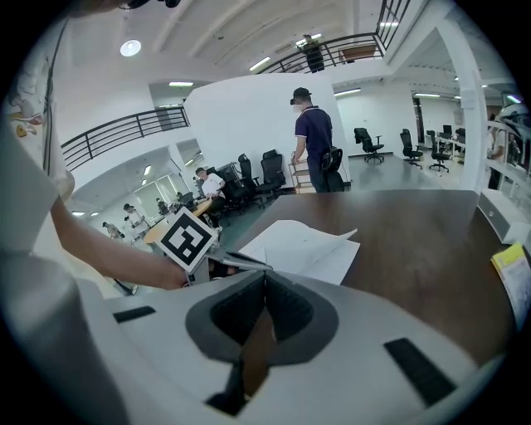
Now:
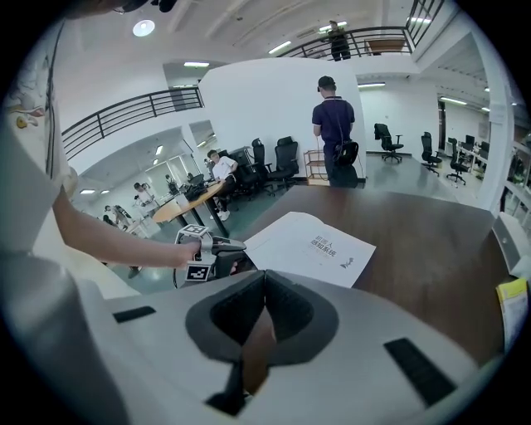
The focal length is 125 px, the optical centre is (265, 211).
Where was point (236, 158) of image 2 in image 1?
[223, 174]
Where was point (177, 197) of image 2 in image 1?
[168, 217]
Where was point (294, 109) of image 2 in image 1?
[276, 122]
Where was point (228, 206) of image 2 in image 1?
[219, 222]
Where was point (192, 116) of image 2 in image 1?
[179, 135]
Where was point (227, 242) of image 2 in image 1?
moved
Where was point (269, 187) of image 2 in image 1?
[258, 200]
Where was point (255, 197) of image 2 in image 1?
[246, 211]
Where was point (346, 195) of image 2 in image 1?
[332, 199]
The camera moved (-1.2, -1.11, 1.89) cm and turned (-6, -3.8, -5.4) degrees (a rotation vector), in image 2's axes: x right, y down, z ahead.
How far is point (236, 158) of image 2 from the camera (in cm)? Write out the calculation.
Match in image 1: (223, 174)
Lens distortion: small
Corrected for the turn = (223, 174) rotated by (6, 3.8, 5.4) degrees = (235, 157)
Shift in x = 235 − 236 = -1 px, too small to triangulate
Estimated depth ≈ 275.1 cm
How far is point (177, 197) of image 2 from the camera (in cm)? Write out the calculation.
Match in image 1: (168, 217)
Lens distortion: too large to triangulate
Estimated depth ≈ 107.2 cm
